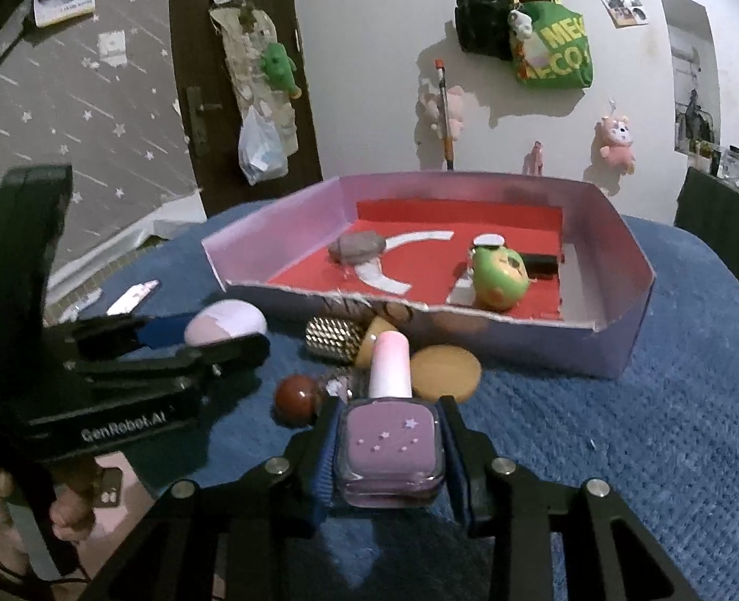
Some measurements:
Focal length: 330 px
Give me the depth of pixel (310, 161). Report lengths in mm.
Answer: 1522 millimeters.
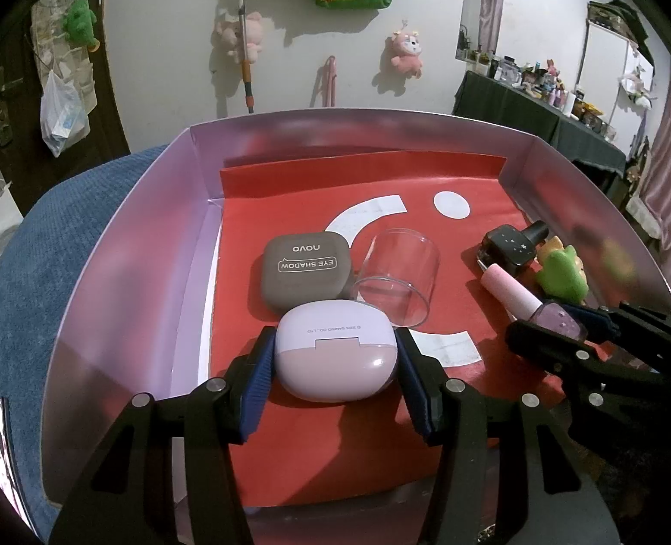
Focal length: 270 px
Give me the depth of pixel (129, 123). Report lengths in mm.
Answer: 875 millimeters.
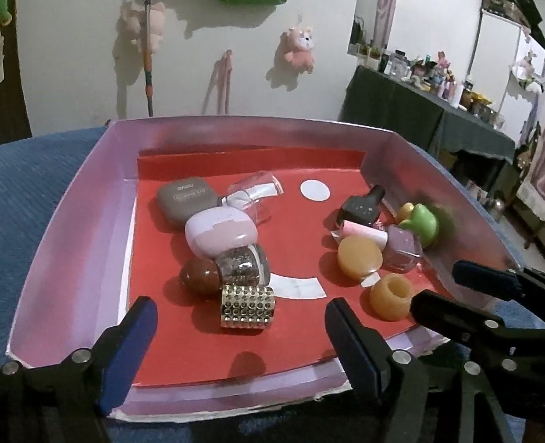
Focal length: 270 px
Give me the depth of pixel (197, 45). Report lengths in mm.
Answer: 1060 millimeters.
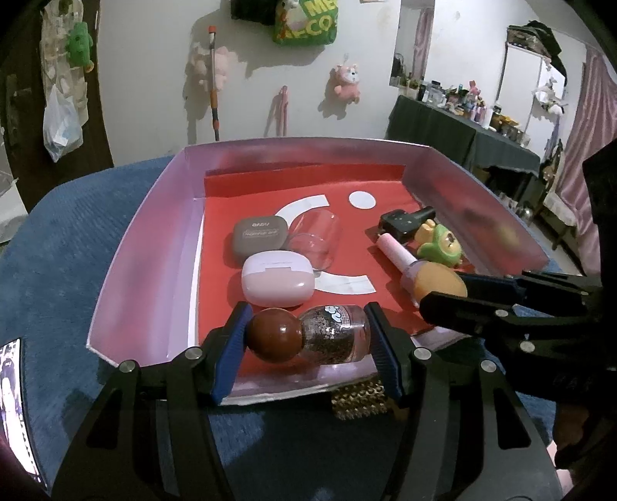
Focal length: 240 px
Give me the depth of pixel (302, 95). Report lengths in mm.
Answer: 1178 millimeters.
